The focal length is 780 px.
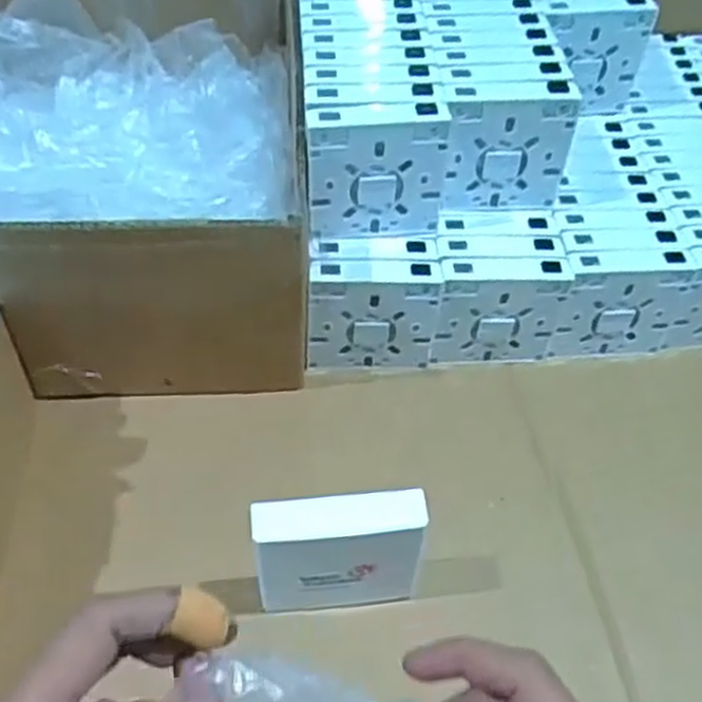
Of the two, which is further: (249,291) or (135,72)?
(135,72)

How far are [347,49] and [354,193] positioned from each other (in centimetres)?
9.9

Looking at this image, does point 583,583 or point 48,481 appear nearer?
point 583,583

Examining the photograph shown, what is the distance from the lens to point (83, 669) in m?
0.243

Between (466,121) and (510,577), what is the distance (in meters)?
0.279

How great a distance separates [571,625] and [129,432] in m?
0.297

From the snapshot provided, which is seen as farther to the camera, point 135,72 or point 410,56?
point 135,72

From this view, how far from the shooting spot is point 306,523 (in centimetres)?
38.2

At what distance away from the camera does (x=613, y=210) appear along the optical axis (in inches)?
21.90

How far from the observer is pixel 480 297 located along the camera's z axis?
517mm

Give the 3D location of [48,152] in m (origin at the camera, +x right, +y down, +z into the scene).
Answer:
(-0.199, -0.130, 0.509)

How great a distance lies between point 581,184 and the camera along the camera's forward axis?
0.570 metres

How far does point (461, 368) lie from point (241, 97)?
28.7cm

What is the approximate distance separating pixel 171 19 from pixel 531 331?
1.301 feet

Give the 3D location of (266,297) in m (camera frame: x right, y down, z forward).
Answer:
(-0.051, -0.033, 0.471)

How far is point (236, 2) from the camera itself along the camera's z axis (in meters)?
0.643

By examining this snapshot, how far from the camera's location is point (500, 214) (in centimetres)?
54.4

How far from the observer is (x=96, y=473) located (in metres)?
0.553

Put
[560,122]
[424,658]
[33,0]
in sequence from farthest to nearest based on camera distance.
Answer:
[33,0], [560,122], [424,658]

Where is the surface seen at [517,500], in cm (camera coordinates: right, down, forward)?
(10.6, 9.5, 49.6)

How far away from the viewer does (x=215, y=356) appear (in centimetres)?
51.0

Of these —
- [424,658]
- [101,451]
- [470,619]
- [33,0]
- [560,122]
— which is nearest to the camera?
[424,658]

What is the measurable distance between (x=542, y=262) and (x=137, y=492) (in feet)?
0.980
